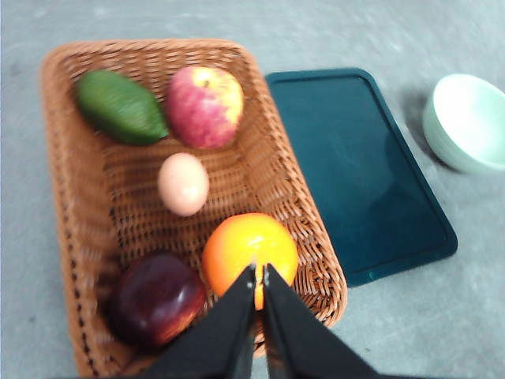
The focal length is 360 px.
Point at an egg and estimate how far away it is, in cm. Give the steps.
Location: (183, 178)
Opposite edges: (183, 152), (183, 215)
Size in pixels = 215 - 152 = 63 px
Real size ≈ 5.8 cm
Depth = focal length · real size / size in pixels = 360 · 5.8 / 63 = 33.1 cm
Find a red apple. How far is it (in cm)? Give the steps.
Location: (203, 106)
Opposite edges: (200, 148), (207, 68)
Size in pixels = √((207 - 200)² + (148 - 68)²) = 80 px
Real size ≈ 7.5 cm
Depth = focal length · real size / size in pixels = 360 · 7.5 / 80 = 33.8 cm
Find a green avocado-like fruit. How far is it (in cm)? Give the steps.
Location: (116, 104)
Opposite edges: (107, 133), (137, 84)
Size in pixels = √((137 - 107)² + (133 - 84)²) = 57 px
Real size ≈ 5.2 cm
Depth = focal length · real size / size in pixels = 360 · 5.2 / 57 = 32.8 cm
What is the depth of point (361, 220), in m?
0.393
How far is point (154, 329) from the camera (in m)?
0.241
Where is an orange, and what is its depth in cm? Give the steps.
Location: (248, 238)
Opposite edges: (213, 289), (285, 229)
Size in pixels = √((285 - 213)² + (289 - 229)²) = 94 px
Real size ≈ 7.3 cm
Depth = focal length · real size / size in pixels = 360 · 7.3 / 94 = 28.0 cm
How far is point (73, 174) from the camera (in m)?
0.280
